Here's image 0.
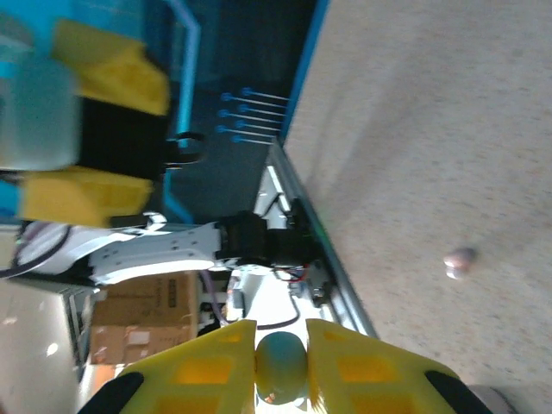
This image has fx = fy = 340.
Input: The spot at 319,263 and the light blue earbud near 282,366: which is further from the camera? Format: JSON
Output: {"result": "spot at 319,263"}
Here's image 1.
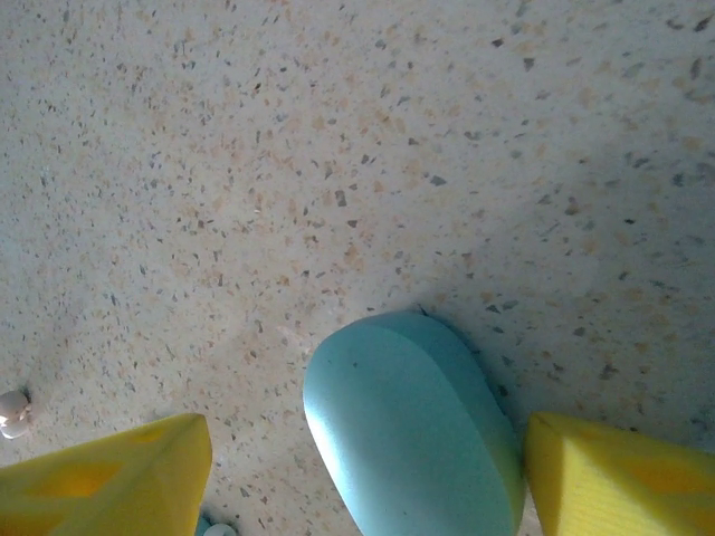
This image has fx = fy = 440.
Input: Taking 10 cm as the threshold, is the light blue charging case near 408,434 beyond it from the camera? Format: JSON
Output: {"result": false}
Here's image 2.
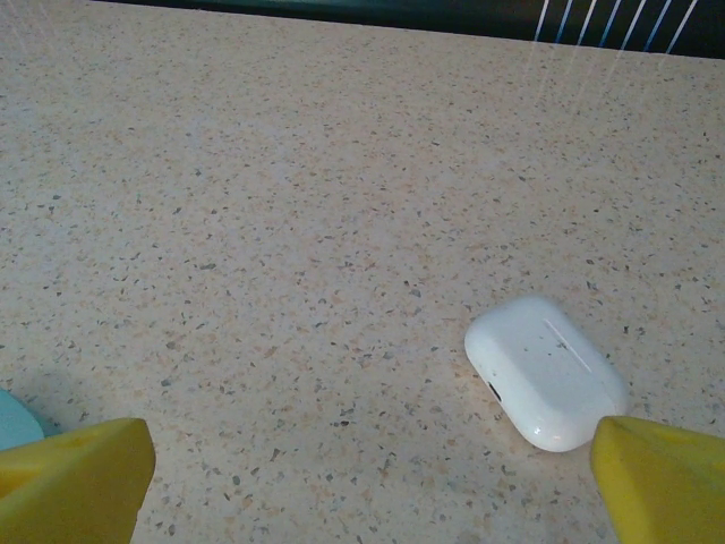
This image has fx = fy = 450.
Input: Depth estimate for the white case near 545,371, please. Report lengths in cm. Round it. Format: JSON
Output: {"result_cm": 16}
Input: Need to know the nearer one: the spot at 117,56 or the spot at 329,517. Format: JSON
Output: {"result": "spot at 329,517"}
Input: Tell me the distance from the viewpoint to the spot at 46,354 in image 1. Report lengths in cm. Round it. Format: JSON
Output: {"result_cm": 23}
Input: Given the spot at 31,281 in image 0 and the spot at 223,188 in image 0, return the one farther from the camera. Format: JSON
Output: {"result": "spot at 223,188 in image 0"}
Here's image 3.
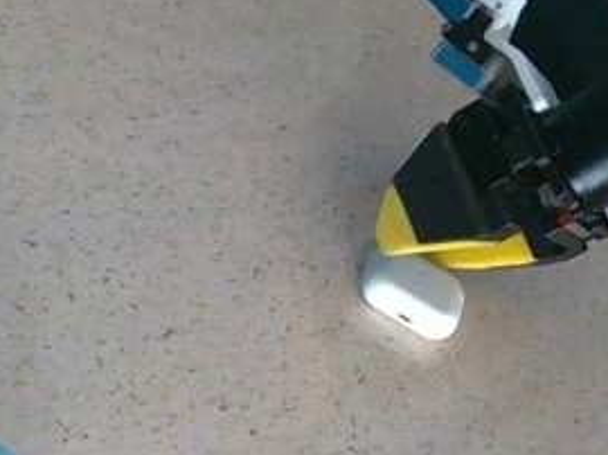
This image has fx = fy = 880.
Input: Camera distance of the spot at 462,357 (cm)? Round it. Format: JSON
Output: {"result_cm": 49}
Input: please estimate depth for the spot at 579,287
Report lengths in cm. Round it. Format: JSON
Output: {"result_cm": 58}
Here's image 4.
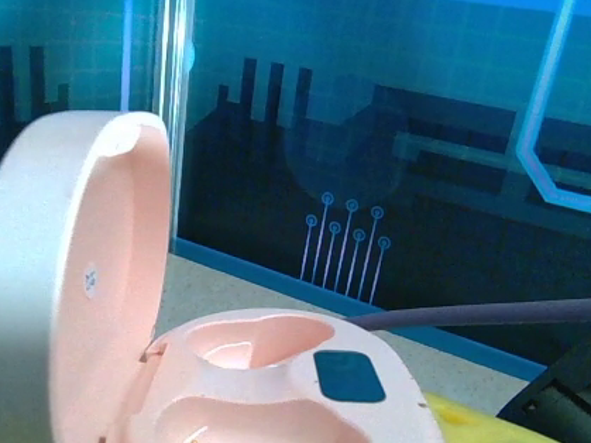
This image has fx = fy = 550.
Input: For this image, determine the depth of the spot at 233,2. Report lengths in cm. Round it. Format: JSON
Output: {"result_cm": 76}
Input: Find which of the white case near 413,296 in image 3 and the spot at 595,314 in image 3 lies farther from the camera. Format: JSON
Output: {"result": "spot at 595,314 in image 3"}
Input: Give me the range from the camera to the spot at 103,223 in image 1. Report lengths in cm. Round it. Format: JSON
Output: {"result_cm": 18}
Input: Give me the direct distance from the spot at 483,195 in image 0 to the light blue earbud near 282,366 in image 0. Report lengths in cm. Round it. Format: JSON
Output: {"result_cm": 26}
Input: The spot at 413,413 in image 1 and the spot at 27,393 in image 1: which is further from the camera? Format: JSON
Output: {"result": "spot at 27,393 in image 1"}
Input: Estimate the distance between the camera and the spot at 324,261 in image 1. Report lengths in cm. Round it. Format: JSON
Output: {"result_cm": 13}
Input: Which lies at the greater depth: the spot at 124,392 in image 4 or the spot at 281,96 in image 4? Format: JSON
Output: {"result": "spot at 281,96 in image 4"}
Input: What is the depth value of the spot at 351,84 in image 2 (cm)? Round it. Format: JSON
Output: {"result_cm": 32}
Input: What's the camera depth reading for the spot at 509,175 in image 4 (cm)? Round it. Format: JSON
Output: {"result_cm": 67}
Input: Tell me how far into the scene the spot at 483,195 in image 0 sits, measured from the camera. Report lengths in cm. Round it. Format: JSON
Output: {"result_cm": 27}
